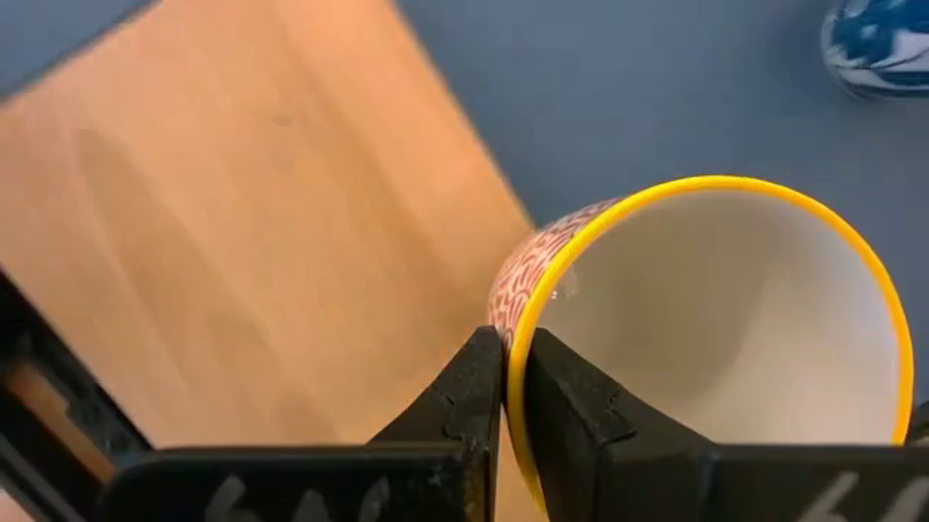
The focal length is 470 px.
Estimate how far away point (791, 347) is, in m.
0.128
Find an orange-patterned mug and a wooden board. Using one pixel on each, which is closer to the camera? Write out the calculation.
Orange-patterned mug: pixel (697, 334), depth ≈ 14.6 cm
Wooden board: pixel (248, 231), depth ≈ 20.4 cm
Comparison: 14.6 < 20.4
Closer to the camera: orange-patterned mug
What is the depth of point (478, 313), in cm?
21.8
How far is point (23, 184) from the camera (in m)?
0.194
